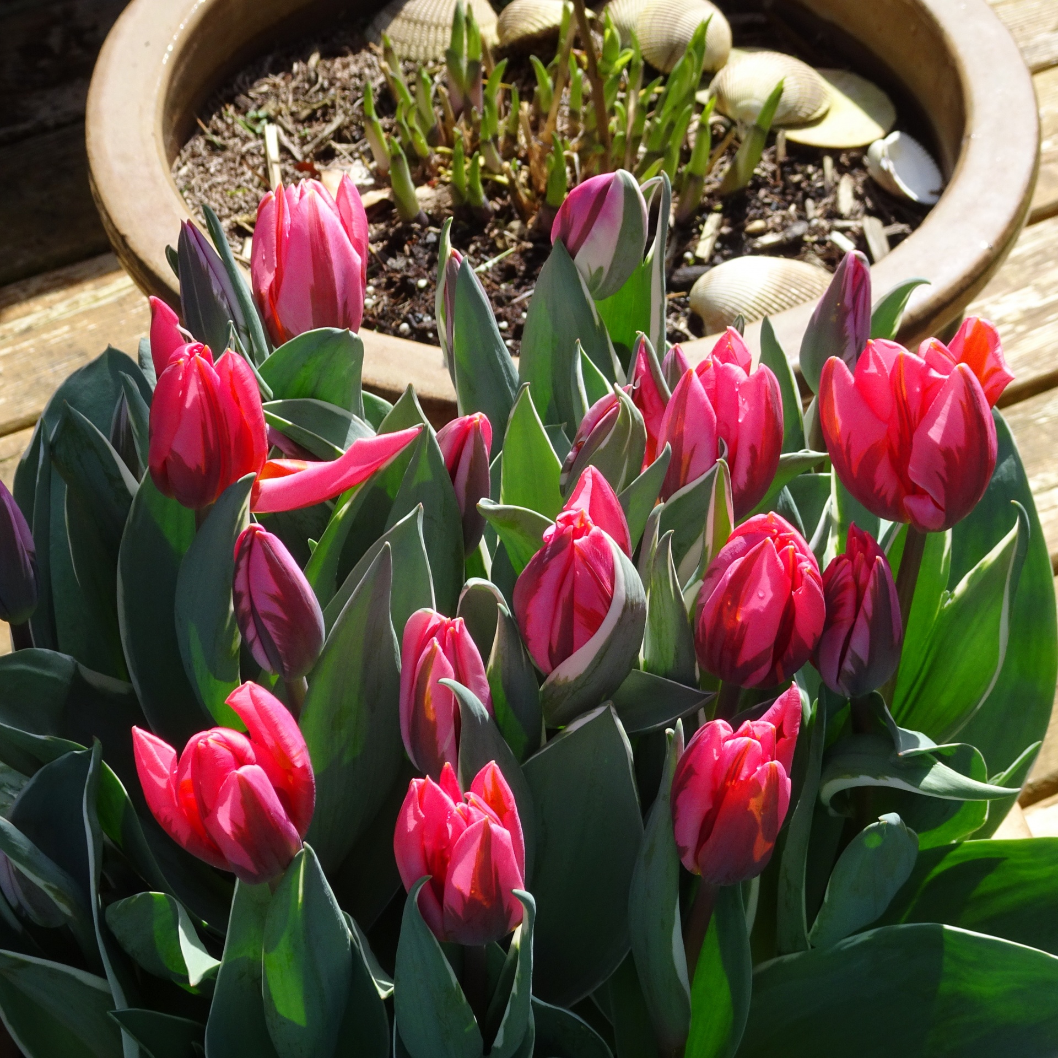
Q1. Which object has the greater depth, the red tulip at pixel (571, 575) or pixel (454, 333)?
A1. pixel (454, 333)

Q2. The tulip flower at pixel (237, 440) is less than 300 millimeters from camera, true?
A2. nope

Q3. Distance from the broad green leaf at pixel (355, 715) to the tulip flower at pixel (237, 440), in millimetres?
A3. 95

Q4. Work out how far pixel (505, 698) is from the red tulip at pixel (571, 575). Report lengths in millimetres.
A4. 61

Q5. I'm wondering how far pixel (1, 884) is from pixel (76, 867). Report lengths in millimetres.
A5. 23

